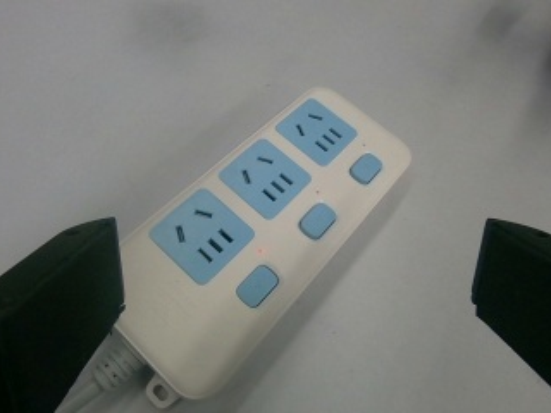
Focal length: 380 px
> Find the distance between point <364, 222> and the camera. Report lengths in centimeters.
approximately 21.4cm
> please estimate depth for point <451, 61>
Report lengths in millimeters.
approximately 293mm
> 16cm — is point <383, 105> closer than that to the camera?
no
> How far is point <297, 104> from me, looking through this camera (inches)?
approximately 8.2in
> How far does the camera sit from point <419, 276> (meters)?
approximately 0.205m
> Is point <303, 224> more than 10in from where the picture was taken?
no
